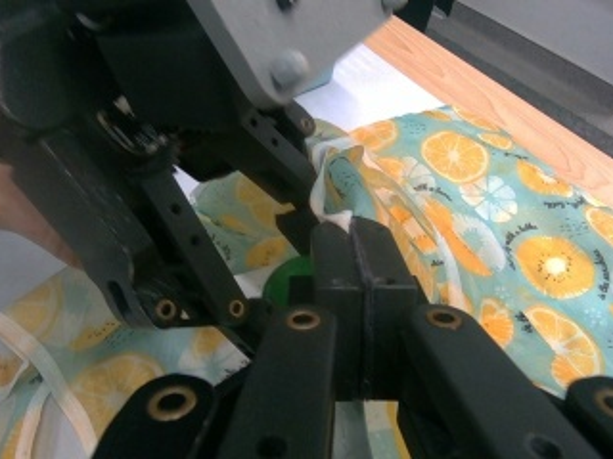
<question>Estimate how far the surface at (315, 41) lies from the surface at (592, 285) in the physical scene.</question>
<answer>10.6 inches.</answer>
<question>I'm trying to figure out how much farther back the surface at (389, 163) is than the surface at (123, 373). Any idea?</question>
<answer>3.6 inches.</answer>
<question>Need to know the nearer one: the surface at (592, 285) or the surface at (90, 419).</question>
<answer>The surface at (90, 419).</answer>
